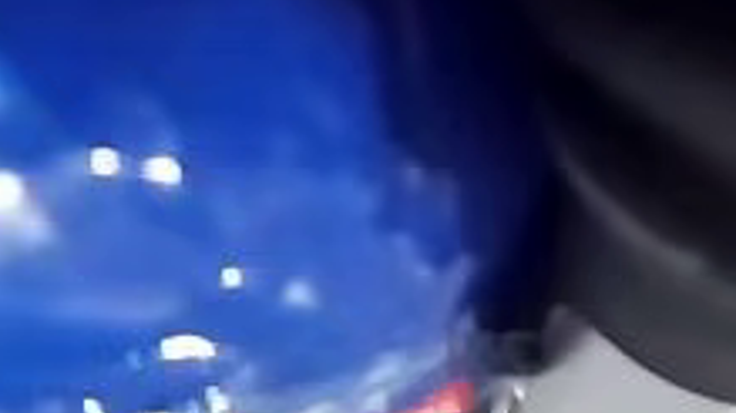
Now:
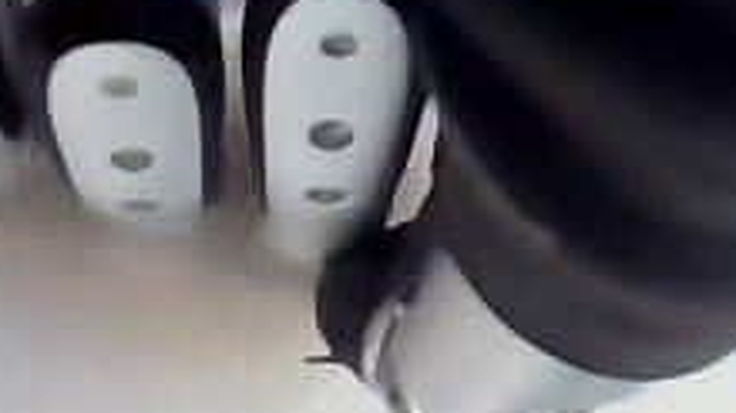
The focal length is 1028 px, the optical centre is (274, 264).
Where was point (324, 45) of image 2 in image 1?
moved
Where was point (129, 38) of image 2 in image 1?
moved
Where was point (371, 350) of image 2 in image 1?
on the gripper
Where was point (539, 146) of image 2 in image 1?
on the gripper
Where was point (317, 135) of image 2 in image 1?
moved
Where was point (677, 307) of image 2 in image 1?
on the gripper
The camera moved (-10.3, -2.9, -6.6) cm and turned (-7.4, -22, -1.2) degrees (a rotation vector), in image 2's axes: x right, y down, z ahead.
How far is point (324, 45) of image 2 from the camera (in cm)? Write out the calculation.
Same point in image 1: it moved, so can't triangulate
Depth by eye ≈ 9.3 cm
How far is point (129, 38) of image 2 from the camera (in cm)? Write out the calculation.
Same point in image 1: it moved, so can't triangulate
Depth by eye ≈ 9.7 cm
